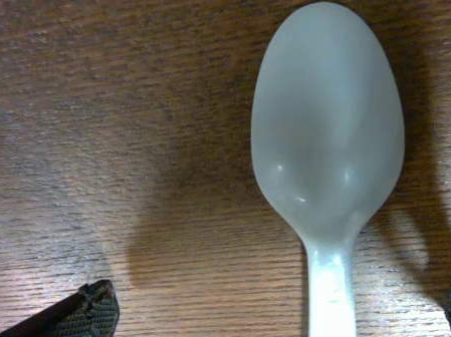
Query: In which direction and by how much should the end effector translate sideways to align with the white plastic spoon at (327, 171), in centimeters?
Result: right by 1.2 cm
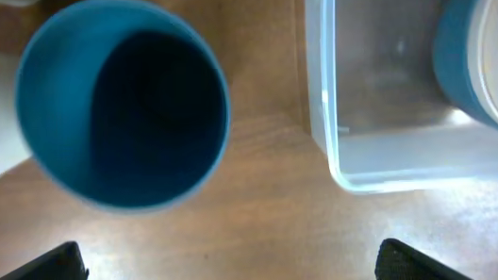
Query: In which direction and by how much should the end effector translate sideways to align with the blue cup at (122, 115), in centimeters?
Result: left by 8.4 cm
